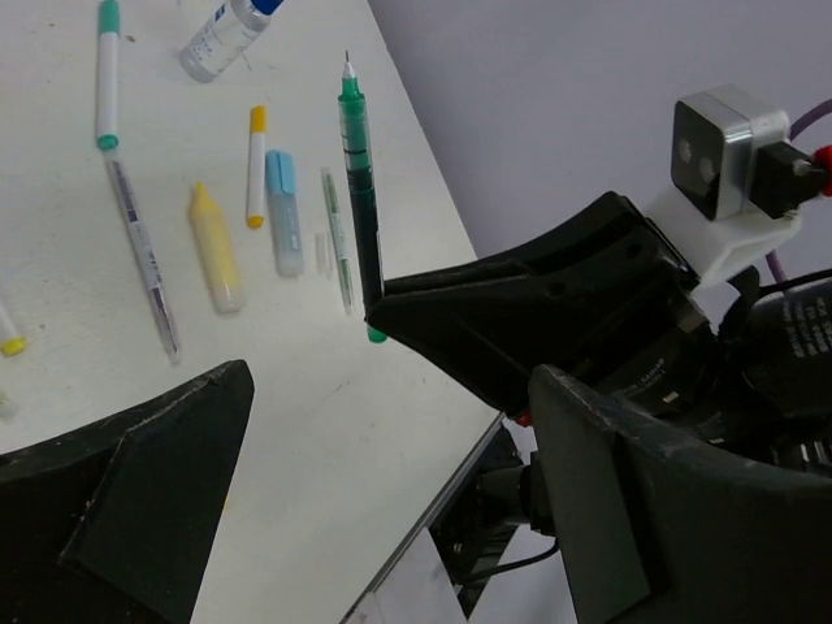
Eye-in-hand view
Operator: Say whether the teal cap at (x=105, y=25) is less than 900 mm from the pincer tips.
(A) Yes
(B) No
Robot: A
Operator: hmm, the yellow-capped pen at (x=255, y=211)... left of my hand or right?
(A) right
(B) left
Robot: B
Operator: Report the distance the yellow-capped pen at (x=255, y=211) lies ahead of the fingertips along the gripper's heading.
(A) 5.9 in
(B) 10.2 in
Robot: B
